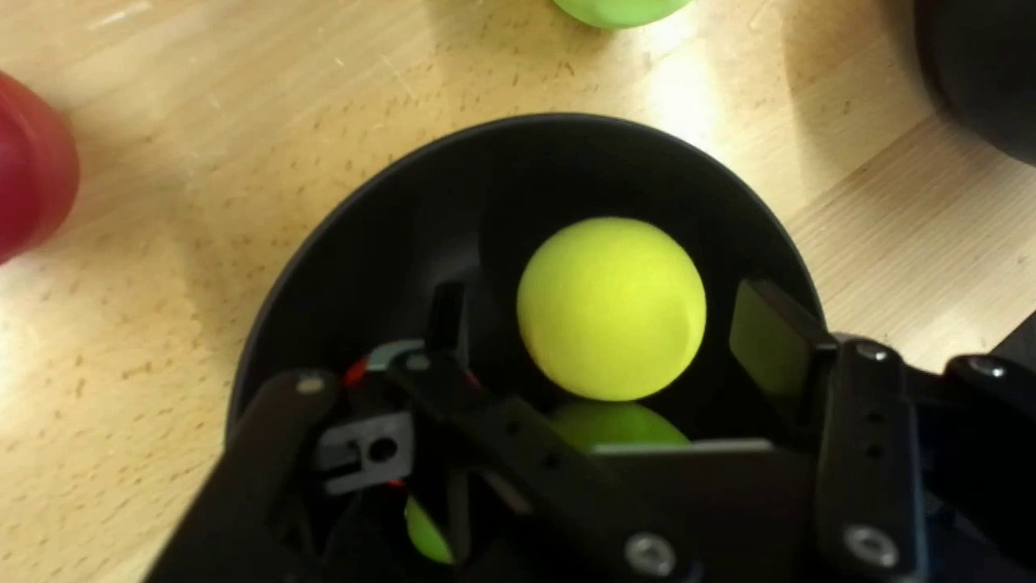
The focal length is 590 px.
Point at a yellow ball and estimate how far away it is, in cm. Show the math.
Pixel: (611, 308)
Edge pixels: (516, 309), (706, 309)
Apparent size = 706 - 516 = 190 px
Physical size: about 5.8 cm
Distance = focal length * physical size / apparent size = 590 * 5.8 / 190 = 18.0 cm
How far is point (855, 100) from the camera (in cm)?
25.7
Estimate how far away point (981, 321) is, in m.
0.293
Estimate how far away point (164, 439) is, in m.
0.186
